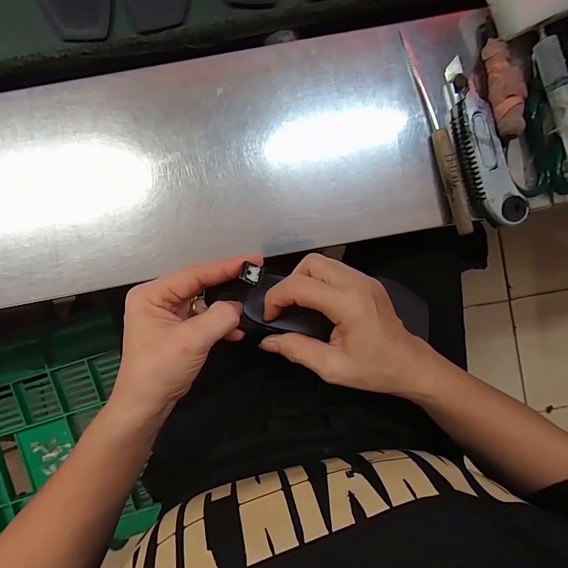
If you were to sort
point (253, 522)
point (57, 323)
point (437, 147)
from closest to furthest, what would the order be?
point (253, 522) < point (437, 147) < point (57, 323)

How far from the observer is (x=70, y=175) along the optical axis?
317 mm

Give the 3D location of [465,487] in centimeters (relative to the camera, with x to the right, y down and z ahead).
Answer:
(11.0, 12.3, 20.5)

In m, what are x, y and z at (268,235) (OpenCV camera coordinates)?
(-0.016, -0.048, 0.334)

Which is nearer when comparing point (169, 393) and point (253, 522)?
point (253, 522)

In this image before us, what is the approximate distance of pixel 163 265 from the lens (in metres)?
0.327

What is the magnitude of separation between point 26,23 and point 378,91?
353mm

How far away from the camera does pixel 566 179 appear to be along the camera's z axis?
31.6cm

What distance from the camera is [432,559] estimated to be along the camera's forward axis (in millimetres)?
172

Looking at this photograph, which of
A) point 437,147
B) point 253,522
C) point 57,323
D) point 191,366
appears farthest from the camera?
point 57,323

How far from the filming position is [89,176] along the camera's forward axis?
0.318m

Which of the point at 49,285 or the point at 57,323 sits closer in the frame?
the point at 49,285

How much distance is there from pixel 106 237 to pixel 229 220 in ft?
0.385

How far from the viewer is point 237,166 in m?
0.323

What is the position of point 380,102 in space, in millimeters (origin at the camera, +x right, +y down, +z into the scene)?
(92, -173, 323)

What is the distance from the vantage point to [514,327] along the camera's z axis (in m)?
1.171

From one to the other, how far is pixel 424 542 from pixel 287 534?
7.3cm

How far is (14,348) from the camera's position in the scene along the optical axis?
0.551 metres

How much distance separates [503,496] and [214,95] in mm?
385

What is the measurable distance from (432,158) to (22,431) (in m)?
0.709

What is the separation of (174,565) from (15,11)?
19.44 inches

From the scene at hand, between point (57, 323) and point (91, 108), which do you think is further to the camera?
point (57, 323)

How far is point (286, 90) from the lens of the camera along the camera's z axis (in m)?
0.321
